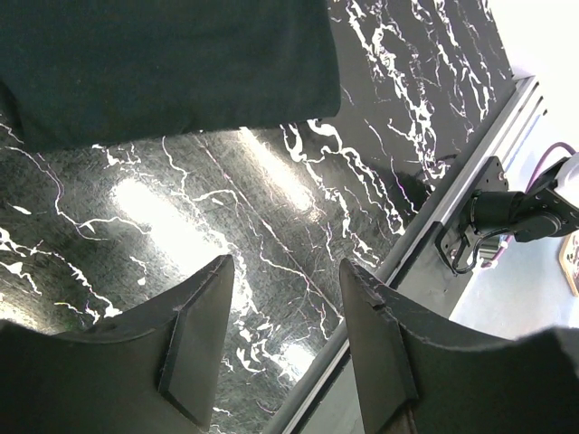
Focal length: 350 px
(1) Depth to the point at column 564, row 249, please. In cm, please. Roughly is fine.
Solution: 72
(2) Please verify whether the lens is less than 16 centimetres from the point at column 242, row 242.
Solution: no
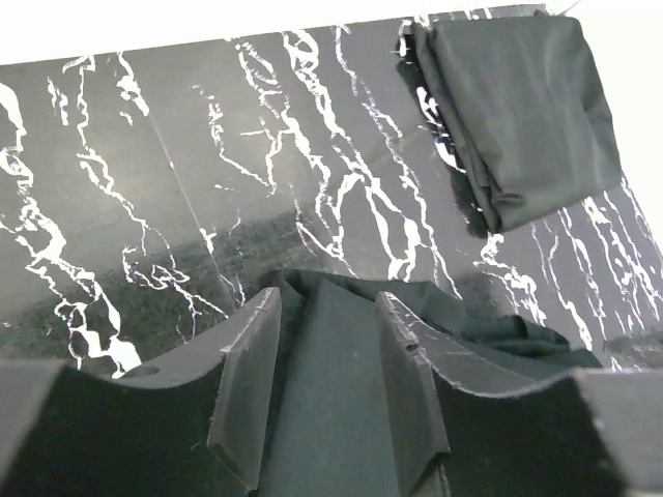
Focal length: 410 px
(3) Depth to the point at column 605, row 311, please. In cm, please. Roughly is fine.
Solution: 42
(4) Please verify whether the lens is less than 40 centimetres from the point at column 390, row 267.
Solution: yes
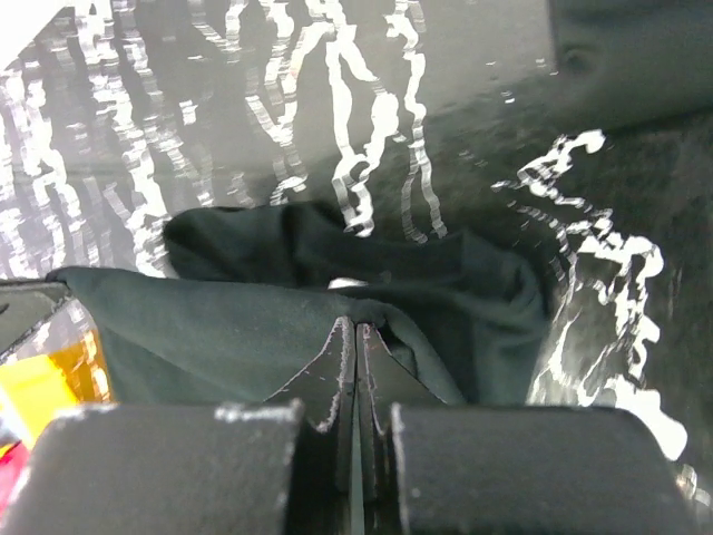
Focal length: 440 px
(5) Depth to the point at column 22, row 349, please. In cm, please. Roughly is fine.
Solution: 57
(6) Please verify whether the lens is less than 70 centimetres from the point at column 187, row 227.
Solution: yes
